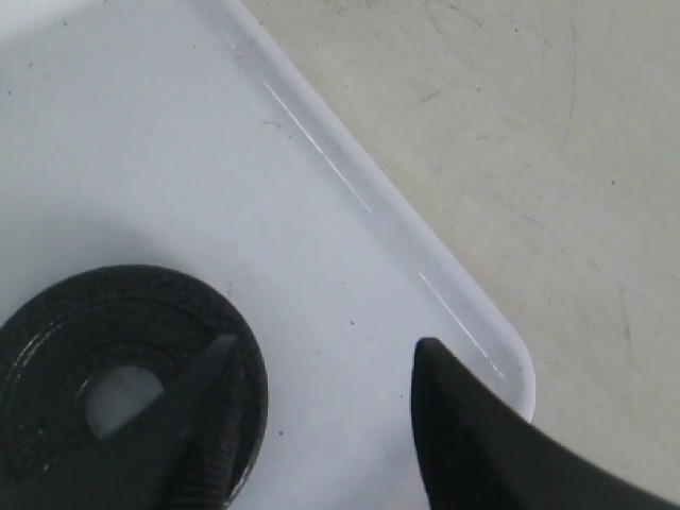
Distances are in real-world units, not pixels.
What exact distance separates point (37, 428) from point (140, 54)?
14.8 cm

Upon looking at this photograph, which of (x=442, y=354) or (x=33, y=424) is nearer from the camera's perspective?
(x=442, y=354)

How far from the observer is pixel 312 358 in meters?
0.201

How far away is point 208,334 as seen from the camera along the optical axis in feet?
0.598

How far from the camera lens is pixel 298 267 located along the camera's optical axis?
21.0 cm

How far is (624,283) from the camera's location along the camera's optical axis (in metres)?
0.243

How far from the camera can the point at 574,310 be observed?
0.233 metres

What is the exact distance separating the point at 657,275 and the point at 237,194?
19.7cm

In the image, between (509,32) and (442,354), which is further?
(509,32)

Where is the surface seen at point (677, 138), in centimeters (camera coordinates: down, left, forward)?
(-4.9, -17.7, 27.6)

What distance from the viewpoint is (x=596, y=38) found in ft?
0.935

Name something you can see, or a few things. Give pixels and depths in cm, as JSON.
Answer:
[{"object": "white tray", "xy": [159, 139], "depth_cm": 21.3}, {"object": "black plate", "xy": [116, 384], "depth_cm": 18.1}]

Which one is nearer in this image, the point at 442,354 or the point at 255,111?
the point at 442,354

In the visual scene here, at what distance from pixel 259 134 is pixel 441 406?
158 millimetres

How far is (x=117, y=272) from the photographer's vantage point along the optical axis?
0.181 metres

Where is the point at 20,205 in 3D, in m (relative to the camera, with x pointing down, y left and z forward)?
(-0.010, 0.116, 0.193)

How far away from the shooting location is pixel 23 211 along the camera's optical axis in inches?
7.59

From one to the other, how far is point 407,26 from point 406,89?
1.42 inches
